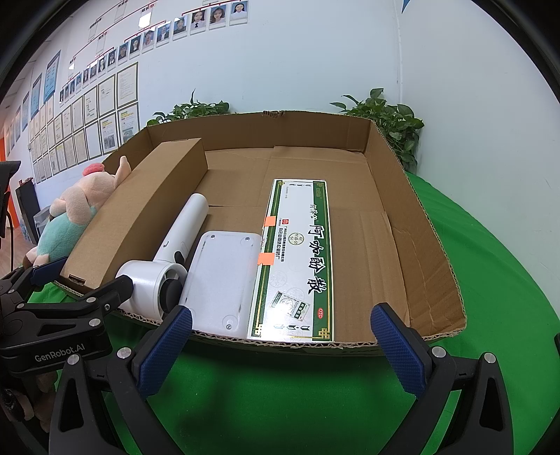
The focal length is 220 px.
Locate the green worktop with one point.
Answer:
(490, 280)

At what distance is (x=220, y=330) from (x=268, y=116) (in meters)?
0.34

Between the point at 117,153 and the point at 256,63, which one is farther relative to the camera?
the point at 256,63

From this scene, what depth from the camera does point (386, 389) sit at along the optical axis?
125 millimetres

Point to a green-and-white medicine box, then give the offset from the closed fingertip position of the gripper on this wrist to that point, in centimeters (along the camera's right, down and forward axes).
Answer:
(298,259), offset (1.3, -2.4, 4.4)

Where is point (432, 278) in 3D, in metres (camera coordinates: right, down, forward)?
(0.126, 0.029, 0.144)

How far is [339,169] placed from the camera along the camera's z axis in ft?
1.05

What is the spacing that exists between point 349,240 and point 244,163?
21.9 centimetres

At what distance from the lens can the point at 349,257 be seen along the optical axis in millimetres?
215

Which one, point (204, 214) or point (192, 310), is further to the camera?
point (204, 214)

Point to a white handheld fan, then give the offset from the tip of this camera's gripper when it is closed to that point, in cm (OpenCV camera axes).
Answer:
[158, 277], offset (-9.5, -1.1, 1.5)

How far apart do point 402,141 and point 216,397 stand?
1.02m

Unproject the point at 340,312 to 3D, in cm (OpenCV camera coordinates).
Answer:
(5.3, 6.1, 17.8)

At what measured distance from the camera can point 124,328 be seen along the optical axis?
0.534ft

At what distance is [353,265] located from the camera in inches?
8.21

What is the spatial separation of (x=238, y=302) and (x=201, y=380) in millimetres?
74

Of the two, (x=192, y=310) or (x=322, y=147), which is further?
(x=322, y=147)

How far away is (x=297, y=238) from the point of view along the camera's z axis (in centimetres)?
18.6

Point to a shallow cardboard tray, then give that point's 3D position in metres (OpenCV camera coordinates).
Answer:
[413, 196], at (0.135, -0.048, 0.184)

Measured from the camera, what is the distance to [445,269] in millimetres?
127

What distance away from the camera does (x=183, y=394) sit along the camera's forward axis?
123 millimetres
